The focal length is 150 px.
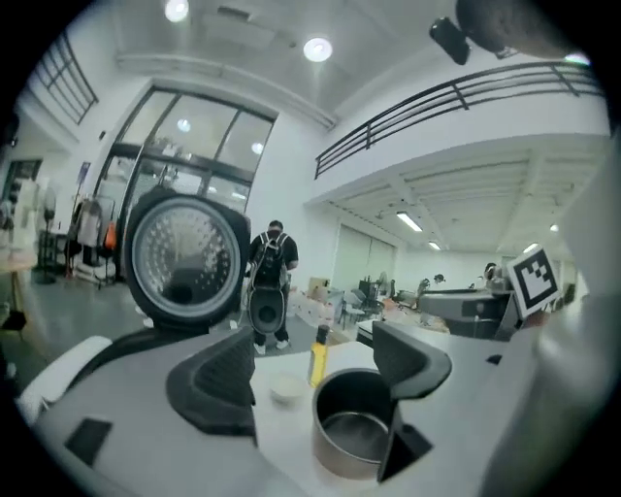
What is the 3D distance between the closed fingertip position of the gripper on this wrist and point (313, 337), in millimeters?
2424

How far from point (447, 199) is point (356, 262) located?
2973 mm

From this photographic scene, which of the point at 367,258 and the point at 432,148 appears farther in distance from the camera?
the point at 367,258

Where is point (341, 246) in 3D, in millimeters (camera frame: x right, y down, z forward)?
(766, -148, 4099)

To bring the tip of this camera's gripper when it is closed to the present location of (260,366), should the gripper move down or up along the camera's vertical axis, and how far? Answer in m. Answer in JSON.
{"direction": "down", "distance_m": 0.350}

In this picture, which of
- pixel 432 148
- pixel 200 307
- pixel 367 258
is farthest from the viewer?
pixel 367 258

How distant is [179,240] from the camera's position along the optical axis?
0.767ft

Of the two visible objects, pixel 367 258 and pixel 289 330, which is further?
pixel 367 258

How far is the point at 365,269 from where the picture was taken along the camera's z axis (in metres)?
4.703

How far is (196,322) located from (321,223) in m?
3.470

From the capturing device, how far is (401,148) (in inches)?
54.18

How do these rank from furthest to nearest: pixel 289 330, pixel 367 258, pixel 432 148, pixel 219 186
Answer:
pixel 367 258 → pixel 219 186 → pixel 289 330 → pixel 432 148

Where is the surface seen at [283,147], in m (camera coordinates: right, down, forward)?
(-0.694, -2.412, 2.948)

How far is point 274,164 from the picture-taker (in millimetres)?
2901

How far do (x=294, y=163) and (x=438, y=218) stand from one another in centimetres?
360.0

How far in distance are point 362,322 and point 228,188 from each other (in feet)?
11.167

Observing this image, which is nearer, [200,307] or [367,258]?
[200,307]

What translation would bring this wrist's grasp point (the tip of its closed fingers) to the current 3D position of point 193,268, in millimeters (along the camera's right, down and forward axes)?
(-256, -18, 144)

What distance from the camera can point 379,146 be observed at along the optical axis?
5.397ft

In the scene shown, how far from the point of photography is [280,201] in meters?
3.047

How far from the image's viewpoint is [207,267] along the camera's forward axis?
267 mm

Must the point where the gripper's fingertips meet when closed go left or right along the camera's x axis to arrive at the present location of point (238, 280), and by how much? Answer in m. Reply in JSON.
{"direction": "left", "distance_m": 0.169}

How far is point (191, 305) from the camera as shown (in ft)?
0.831

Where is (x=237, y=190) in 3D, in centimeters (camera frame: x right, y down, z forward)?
(-162.9, -129.2, 279.6)

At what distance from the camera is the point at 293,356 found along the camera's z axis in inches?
20.45

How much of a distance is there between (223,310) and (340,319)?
3.502 meters

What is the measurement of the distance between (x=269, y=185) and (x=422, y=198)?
3051 mm
